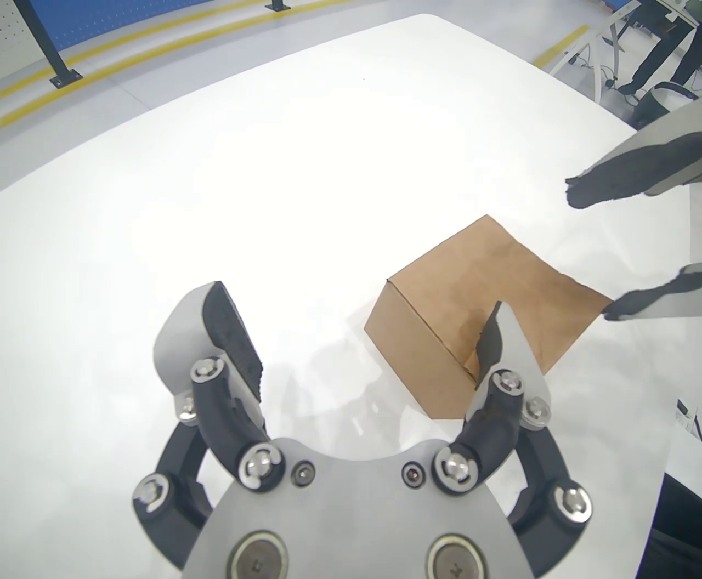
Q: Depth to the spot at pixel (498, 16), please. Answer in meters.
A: 2.322m
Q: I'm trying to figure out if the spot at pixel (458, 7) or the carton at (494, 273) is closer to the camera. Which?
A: The carton at (494, 273)
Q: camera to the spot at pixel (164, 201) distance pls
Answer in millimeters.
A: 219mm
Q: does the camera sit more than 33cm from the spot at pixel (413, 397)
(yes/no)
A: No
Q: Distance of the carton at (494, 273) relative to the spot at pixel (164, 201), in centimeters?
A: 26.1cm
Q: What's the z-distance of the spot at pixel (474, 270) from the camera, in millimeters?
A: 133mm
